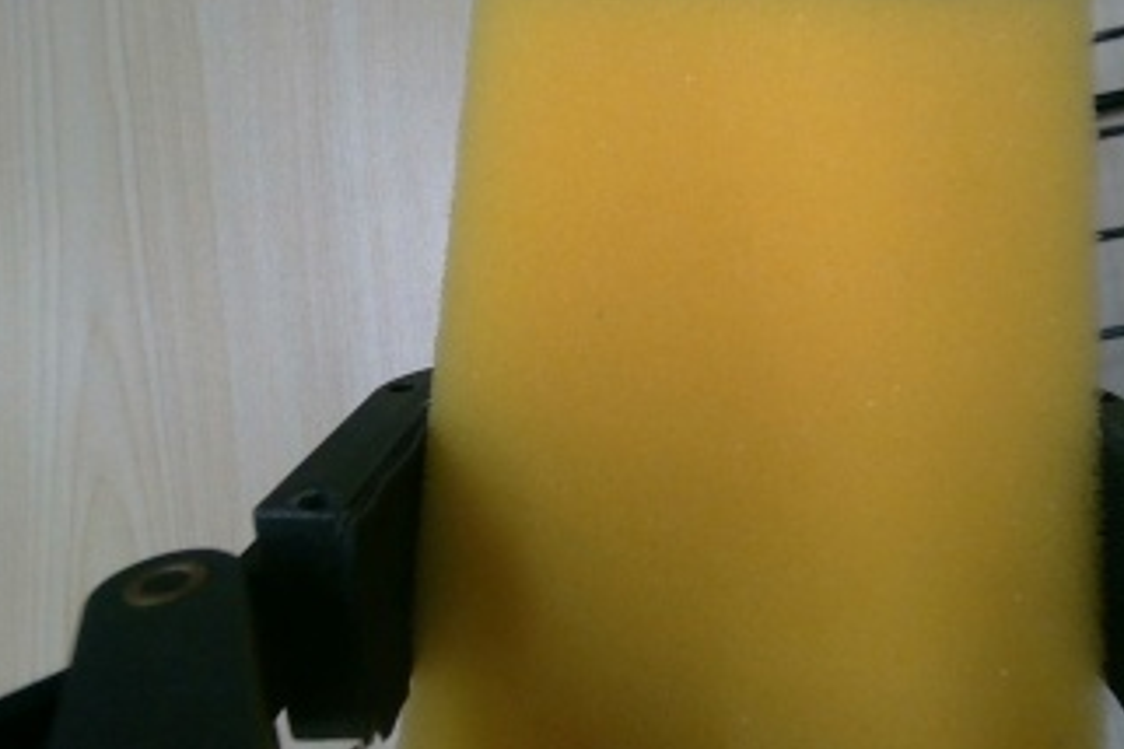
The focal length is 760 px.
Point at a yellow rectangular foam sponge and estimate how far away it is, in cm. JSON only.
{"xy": [758, 537], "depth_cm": 7.2}
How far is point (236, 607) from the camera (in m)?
0.059
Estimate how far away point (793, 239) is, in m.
0.075
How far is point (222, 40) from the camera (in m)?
0.206
